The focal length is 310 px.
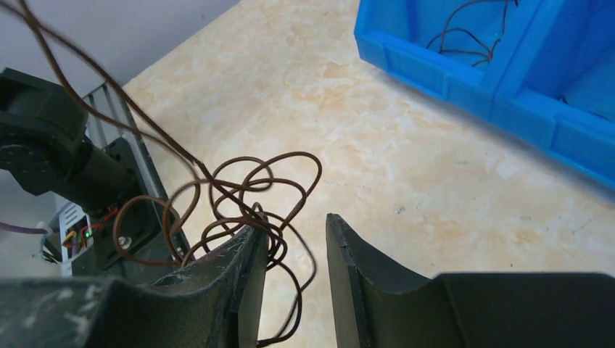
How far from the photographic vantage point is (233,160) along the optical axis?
13.68 inches

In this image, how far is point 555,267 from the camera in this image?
0.641ft

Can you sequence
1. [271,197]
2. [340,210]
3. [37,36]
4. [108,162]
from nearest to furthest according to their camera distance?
[340,210] → [271,197] → [108,162] → [37,36]

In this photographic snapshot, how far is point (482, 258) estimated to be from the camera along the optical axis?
0.21 meters

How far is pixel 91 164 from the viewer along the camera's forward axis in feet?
1.06

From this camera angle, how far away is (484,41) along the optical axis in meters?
0.31

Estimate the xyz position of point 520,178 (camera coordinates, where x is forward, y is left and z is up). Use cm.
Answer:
(23.2, -15.9, -0.2)

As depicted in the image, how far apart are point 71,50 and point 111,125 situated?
0.15 metres

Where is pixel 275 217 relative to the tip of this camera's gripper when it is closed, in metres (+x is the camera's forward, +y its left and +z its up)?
(0.138, 0.026, -0.018)

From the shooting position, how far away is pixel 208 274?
0.08 m

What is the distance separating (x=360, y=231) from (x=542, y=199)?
0.13 m

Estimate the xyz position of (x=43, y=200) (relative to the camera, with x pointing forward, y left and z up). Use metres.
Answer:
(0.425, 0.363, -0.033)

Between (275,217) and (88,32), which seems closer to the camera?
(275,217)

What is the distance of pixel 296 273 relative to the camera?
251mm

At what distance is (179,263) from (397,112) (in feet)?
0.83

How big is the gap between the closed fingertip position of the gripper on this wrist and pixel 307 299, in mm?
114

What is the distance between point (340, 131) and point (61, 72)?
504mm

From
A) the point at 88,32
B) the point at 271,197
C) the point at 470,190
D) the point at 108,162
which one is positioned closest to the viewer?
the point at 470,190

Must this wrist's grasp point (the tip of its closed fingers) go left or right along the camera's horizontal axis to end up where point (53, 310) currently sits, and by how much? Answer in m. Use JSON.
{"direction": "left", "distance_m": 0.021}

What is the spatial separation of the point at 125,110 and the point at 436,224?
489 millimetres

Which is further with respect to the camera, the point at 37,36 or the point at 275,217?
the point at 37,36

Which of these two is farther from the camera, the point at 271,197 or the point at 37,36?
the point at 37,36

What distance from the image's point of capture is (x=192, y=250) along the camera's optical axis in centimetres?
28.8

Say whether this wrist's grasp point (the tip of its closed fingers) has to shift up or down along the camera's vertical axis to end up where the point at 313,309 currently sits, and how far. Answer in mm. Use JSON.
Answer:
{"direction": "down", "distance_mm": 78}

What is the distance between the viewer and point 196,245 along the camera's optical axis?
0.29 meters

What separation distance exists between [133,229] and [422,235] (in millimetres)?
287

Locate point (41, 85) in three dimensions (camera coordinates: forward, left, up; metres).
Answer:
(0.285, 0.245, 0.083)
